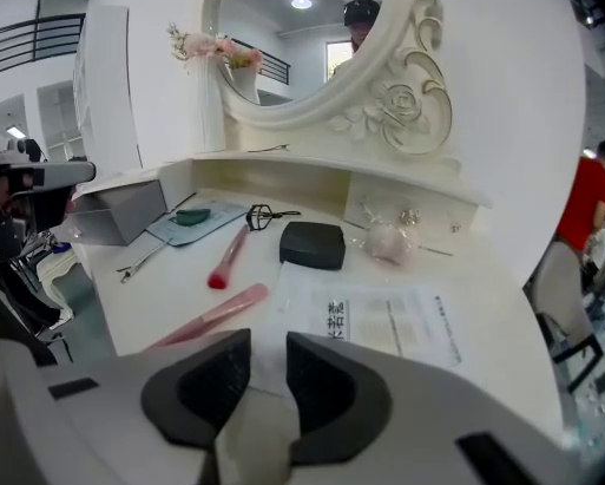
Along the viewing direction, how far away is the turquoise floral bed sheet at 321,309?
I can't find the turquoise floral bed sheet in this picture.
